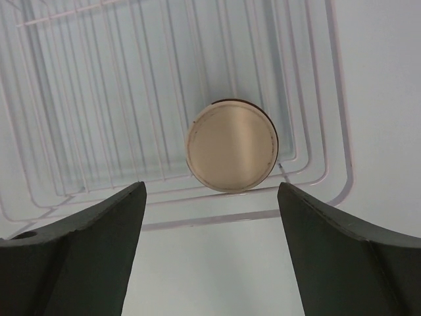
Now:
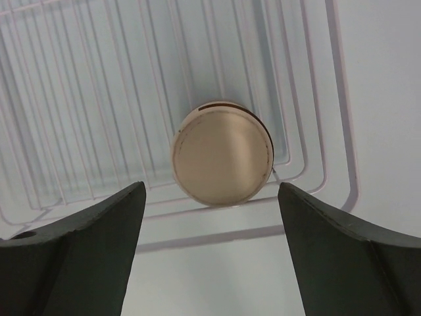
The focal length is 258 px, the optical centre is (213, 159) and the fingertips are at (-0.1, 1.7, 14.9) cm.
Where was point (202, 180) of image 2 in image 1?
[213, 166]
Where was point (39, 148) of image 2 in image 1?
[66, 141]
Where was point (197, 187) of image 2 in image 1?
[208, 173]
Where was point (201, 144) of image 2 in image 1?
[213, 134]
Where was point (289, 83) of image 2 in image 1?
[297, 85]
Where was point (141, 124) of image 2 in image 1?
[159, 120]
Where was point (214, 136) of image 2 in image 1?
[225, 127]
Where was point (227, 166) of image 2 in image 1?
[236, 155]
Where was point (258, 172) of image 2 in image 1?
[263, 160]
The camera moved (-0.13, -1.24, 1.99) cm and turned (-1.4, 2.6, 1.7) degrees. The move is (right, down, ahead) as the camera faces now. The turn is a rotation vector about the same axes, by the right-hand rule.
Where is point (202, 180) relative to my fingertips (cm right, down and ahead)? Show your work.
Match in image 1: (213, 166)
Lens distortion: small
With the camera's turn undone = (213, 166) rotated by (1.4, -2.6, -1.7) degrees = (201, 160)
Shift in y = 160 − 180 = -20 px
Pixels from centre = 160 − 159 = 1 px
Depth = (focal length × move down − pixels from centre × move ahead) / shift = (258 × (-1.24) − 1 × 1.99) / (-20) = (-319.92 − 1.99) / (-20) = -321.91 / (-20) = 16.1 cm
Right of the camera = (x − centre x) × depth / focal length = (202 − 213) × 16.1 / 258 = -0.7 cm
Down from the camera = (y − centre y) × depth / focal length = (180 − 159) × 16.1 / 258 = 1.3 cm
From the fingertips = (right, down, depth) − fingertips = (-0.7, 1.3, 16.1) − (-0.1, 1.7, 14.9) = (-0.6, -0.4, 1.2) cm
Between the fingers? maybe
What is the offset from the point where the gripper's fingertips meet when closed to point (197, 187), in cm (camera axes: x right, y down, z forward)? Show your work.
Match in image 1: (208, 173)
Lens distortion: small
With the camera's turn undone = (208, 173) rotated by (1.4, -2.6, -1.7) degrees = (197, 167)
Shift in y = 167 − 187 = -20 px
Pixels from centre = 167 − 159 = 8 px
Depth = (focal length × move down − pixels from centre × move ahead) / shift = (258 × (-1.24) − 8 × 1.99) / (-20) = (-319.92 − 15.92) / (-20) = -335.84 / (-20) = 16.8 cm
Right of the camera = (x − centre x) × depth / focal length = (197 − 213) × 16.8 / 258 = -1.0 cm
Down from the camera = (y − centre y) × depth / focal length = (187 − 159) × 16.8 / 258 = 1.8 cm
From the fingertips = (right, down, depth) − fingertips = (-1.0, 1.8, 16.8) − (-0.1, 1.7, 14.9) = (-0.9, 0.1, 1.9) cm
Between the fingers? maybe
